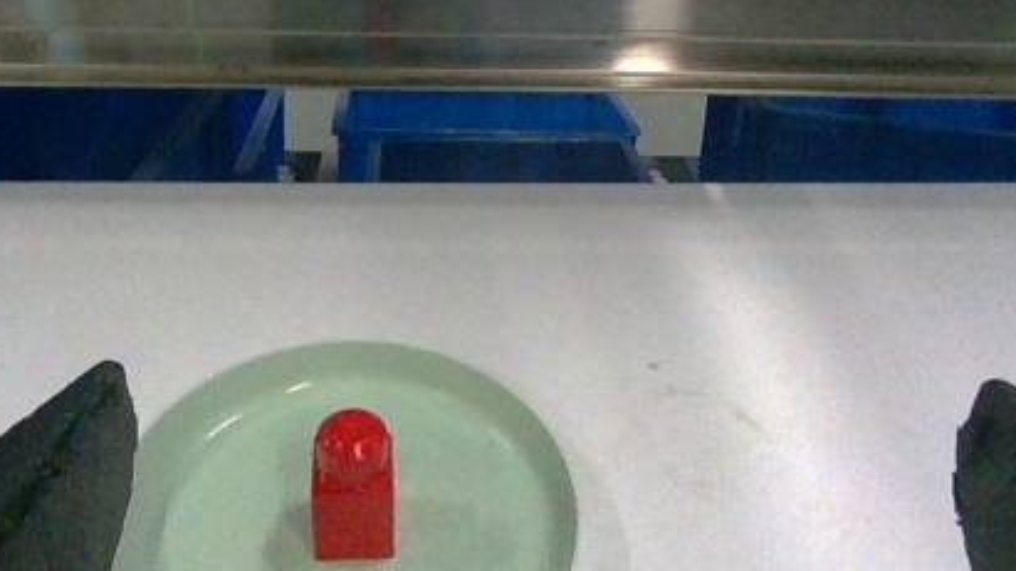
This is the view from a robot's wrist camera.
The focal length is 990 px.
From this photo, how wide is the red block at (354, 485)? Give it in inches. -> around 1.2 in
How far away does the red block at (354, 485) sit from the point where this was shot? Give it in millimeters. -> around 361 mm
